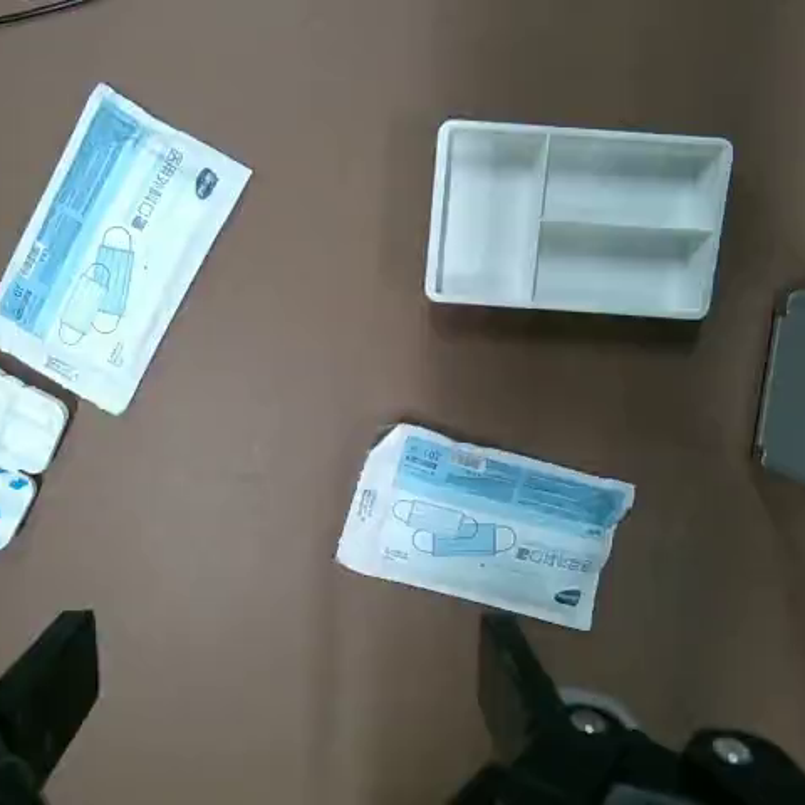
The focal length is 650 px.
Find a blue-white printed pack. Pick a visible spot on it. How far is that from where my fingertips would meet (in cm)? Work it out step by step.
Where the fingertips would meet: at (292, 622), depth ≈ 15.6 cm
Blue-white printed pack: at (140, 200), depth ≈ 55.3 cm
Ahead = object depth − fingertip depth = 55.3 − 15.6 = 39.7 cm
Right of the fingertips ≈ -15.1 cm
Down from the fingertips ≈ -23.1 cm
Total distance = √(ahead² + right² + down²) = √(39.7² + (-15.1)² + (-23.1)²) = 48.3 cm
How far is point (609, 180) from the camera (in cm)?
55.1
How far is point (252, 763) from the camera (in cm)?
64.1
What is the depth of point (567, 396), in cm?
58.0
